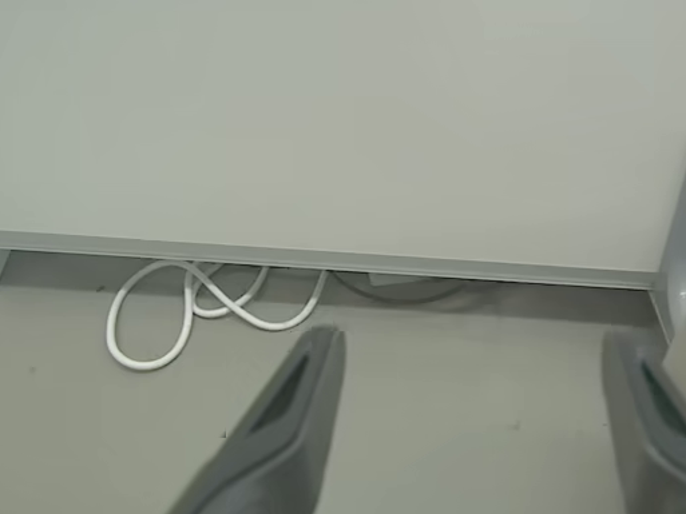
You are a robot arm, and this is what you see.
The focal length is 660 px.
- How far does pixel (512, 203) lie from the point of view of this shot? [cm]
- approximately 54.5 cm
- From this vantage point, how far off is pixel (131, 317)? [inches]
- approximately 26.9 in
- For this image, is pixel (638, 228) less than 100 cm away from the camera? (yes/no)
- yes
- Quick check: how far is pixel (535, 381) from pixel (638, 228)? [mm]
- approximately 163 mm
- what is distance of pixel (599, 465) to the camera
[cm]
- approximately 48.5 cm
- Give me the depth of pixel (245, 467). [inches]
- approximately 3.1 in
